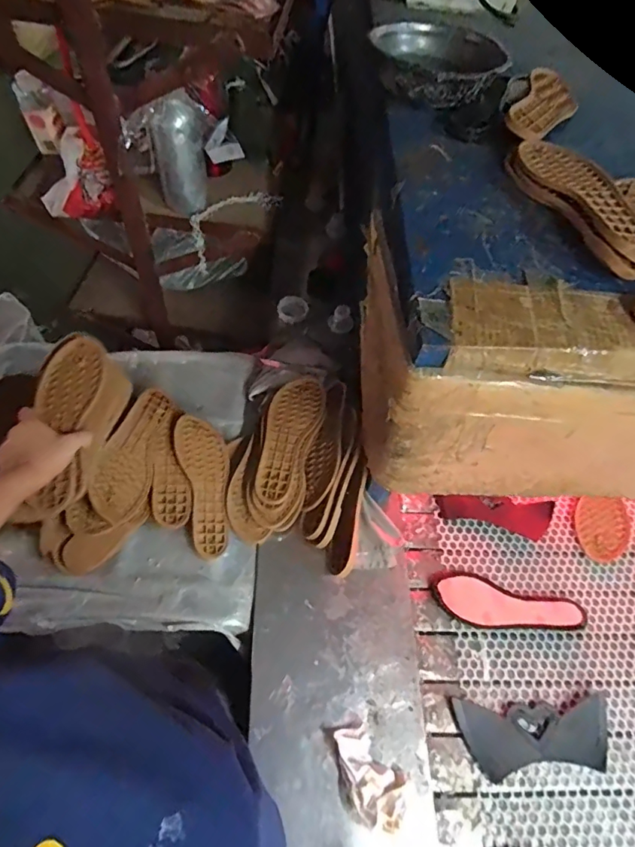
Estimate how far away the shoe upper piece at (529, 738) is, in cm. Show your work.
Edge pixels: (462, 738), (607, 733)
True span ~ 20.4 cm
Span in pixels = sqrt((607 - 462)**2 + (738 - 733)**2) = 145 px
Focal length ~ 480 px
Depth = focal length * true span / span in pixels = 480 * 20.4 / 145 = 67.5 cm
